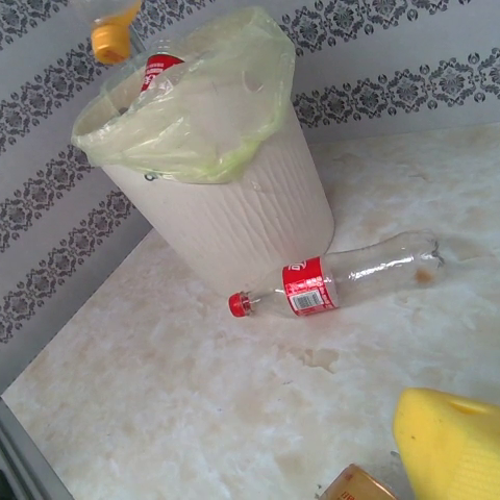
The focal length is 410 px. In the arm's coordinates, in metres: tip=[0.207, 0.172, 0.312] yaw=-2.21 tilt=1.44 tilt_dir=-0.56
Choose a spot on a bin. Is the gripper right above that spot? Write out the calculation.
Bin: pixel (221, 209)
Going straight down, the gripper lands: below the picture
Gap right in the picture ≈ -0.039 m
Gap up in the picture ≈ 0.355 m
Picture right, in the arm's axes = (cos(yaw), sin(yaw)) = (cos(-2.21), sin(-2.21)) = (-0.597, -0.803)
Picture up, in the arm's axes = (-sin(yaw), cos(yaw)) = (0.803, -0.597)
Move = gap right × picture right + gap up × picture up = -0.039 × (-0.597, -0.803) + 0.355 × (0.803, -0.597) = (0.308, -0.181) m
New position = tip + move = (0.207, 0.172) + (0.308, -0.181) = (0.515, -0.009) m
Distance to move = √(0.308² + (-0.181)²) = 0.357 m
Lined up (within 0.02 m)? 0.357 ≥ 0.02, so no
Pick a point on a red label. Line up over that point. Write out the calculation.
Red label: pixel (308, 286)
Going straight down, the gripper lands: below the picture
Gap right in the picture ≈ 0.009 m
Gap up in the picture ≈ 0.297 m
Picture right, in the arm's axes = (cos(yaw), sin(yaw)) = (cos(-2.21), sin(-2.21)) = (-0.597, -0.803)
Picture up, in the arm's axes = (-sin(yaw), cos(yaw)) = (0.803, -0.597)
Move = gap right × picture right + gap up × picture up = 0.009 × (-0.597, -0.803) + 0.297 × (0.803, -0.597) = (0.233, -0.185) m
New position = tip + move = (0.207, 0.172) + (0.233, -0.185) = (0.440, -0.013) m
Distance to move = √(0.233² + (-0.185)²) = 0.298 m
Already lined up (within 0.02 m)? 0.298 ≥ 0.02, so no
